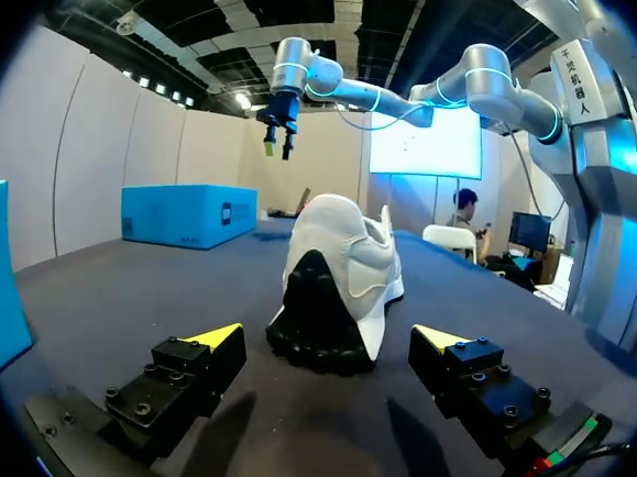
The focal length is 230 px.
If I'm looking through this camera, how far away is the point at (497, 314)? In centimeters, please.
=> Close to 22.4 centimeters.
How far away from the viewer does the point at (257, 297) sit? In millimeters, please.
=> I'd estimate 268 millimeters.
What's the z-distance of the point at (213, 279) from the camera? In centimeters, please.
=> 30.8 centimeters from the camera.
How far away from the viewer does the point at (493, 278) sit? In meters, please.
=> Somewhere near 0.375 meters.
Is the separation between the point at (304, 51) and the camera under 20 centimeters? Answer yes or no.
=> no
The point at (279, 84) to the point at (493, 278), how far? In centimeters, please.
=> Close to 69.5 centimeters.
